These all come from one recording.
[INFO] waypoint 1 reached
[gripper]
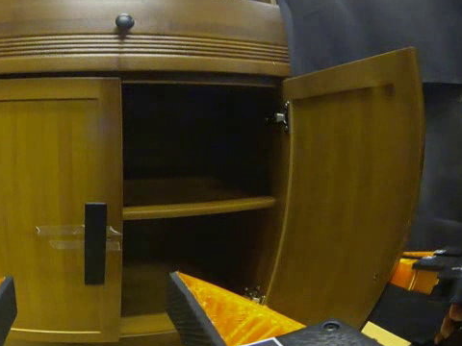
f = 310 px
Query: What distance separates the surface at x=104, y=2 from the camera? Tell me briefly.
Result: Roughly 349 mm.
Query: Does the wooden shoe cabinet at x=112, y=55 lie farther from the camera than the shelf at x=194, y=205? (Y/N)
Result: N
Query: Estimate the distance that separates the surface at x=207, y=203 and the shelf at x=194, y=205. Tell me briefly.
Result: About 24 mm apart.
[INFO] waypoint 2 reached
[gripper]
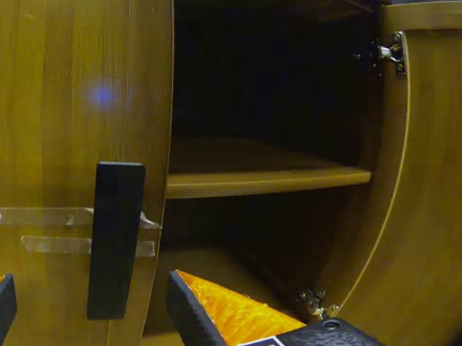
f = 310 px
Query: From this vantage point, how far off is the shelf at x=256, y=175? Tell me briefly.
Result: Roughly 302 mm from the viewpoint.
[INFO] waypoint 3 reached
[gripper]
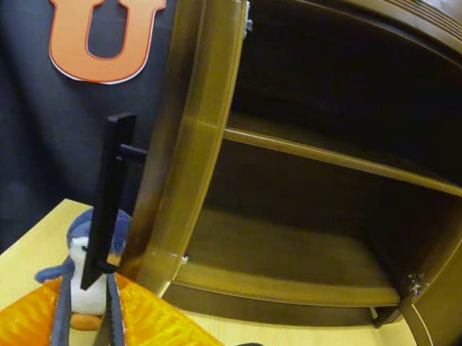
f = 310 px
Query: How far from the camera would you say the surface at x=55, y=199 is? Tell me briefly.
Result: Somewhere near 825 mm.
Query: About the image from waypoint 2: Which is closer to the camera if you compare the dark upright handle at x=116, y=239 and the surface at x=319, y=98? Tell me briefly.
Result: Closer: the dark upright handle at x=116, y=239
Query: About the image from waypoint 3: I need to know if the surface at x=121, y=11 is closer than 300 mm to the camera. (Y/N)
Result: N
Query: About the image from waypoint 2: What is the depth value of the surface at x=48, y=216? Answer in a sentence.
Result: That's 195 mm.
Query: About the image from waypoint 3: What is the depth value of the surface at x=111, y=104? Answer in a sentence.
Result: I'd say 744 mm.
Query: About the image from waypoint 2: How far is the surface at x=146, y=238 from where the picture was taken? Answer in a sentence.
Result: It's roughly 235 mm from the lens.
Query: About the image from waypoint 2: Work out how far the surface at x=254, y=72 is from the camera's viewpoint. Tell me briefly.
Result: Roughly 565 mm from the viewpoint.
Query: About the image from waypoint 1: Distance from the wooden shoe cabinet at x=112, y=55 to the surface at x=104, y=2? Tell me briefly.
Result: Approximately 95 mm.
